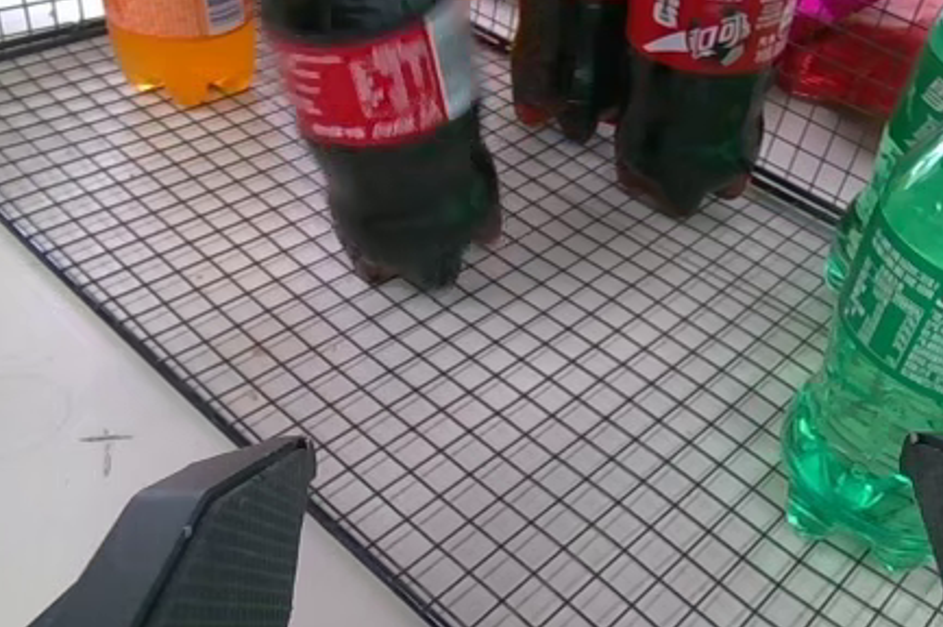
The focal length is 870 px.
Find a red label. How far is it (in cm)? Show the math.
Location: (697, 27)
Edge pixels: (630, 10), (787, 30)
Apparent size = sqrt((787 - 630)**2 + (30 - 10)**2) = 158 px
Actual size ~ 5.8 cm
Depth = focal length * actual size / apparent size = 870 * 5.8 / 158 = 31.9 cm
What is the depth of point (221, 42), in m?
0.37
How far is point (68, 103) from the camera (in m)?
0.38
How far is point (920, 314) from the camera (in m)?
0.20
